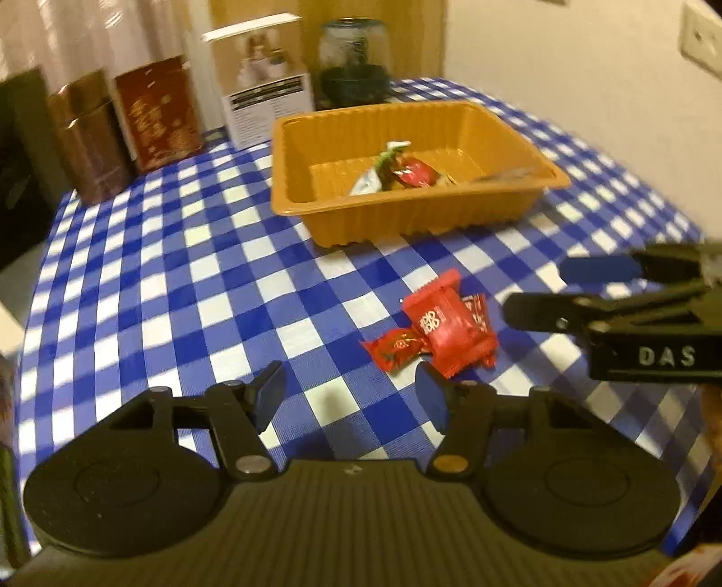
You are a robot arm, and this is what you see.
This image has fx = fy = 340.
Which is larger in real life: the red packet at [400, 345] or the orange tray at [321, 151]?
Answer: the orange tray
Using the red packet as the baseline, is the orange tray at [321, 151] closer to the camera or farther from it?
Answer: farther
Which vertical direction in the image is the orange tray at [321, 151] from the red packet? Answer up or down.
Answer: up
